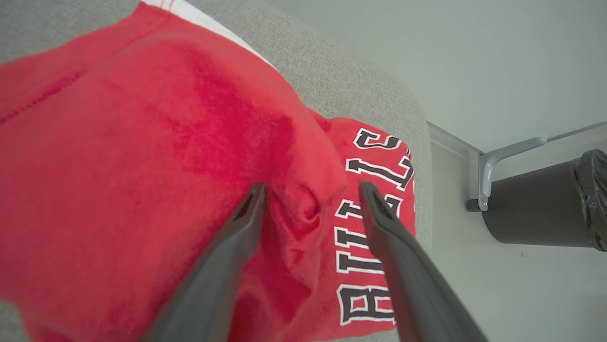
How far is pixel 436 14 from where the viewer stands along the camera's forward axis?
455 millimetres

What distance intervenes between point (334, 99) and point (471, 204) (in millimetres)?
685

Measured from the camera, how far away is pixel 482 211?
27.11 inches

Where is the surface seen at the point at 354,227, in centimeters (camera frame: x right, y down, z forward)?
(3.3, 3.7, 15.1)

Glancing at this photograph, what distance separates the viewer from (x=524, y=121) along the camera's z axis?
666mm

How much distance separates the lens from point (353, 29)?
1.699 feet

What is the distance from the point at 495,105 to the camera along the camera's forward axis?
2.084 feet

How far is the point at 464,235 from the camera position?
26.33 inches

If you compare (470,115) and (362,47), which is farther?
(470,115)

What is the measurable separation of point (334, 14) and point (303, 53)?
0.352 m

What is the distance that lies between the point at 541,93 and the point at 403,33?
1.310 feet

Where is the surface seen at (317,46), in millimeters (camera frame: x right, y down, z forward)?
(13, -126, 240)

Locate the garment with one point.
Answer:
(142, 166)

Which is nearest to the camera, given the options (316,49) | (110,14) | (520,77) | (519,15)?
(110,14)

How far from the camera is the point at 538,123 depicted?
0.660 metres

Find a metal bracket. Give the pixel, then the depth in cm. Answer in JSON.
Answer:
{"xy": [487, 172], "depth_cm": 68.1}

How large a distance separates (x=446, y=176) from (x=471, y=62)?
32.2 centimetres

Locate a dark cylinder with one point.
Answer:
(545, 204)

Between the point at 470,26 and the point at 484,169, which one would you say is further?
the point at 484,169

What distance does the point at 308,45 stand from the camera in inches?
9.22
